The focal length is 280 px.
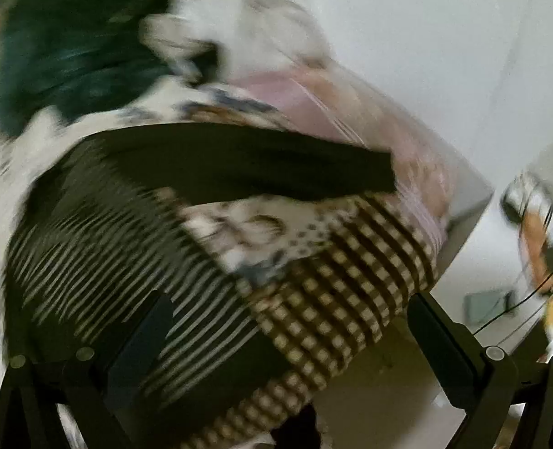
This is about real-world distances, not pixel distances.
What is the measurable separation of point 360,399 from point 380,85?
0.813 meters

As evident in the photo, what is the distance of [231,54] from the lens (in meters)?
0.425

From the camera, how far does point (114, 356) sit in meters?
0.071

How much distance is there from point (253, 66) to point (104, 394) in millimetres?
511

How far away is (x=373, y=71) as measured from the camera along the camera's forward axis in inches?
18.24

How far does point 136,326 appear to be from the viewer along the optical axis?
8.7 cm

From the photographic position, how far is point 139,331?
0.086 meters

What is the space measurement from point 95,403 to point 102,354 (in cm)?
2.0

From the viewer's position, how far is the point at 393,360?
689 millimetres

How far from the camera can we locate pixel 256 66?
1.464ft

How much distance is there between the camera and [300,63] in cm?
46.0

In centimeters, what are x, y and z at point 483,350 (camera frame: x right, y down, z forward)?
(6.4, 4.1, 6.3)

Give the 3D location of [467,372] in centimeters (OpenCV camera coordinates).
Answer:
(5.5, 4.5, 5.9)

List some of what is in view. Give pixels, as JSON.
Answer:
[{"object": "shirt", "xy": [110, 258]}, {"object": "bedspread", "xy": [337, 290]}]
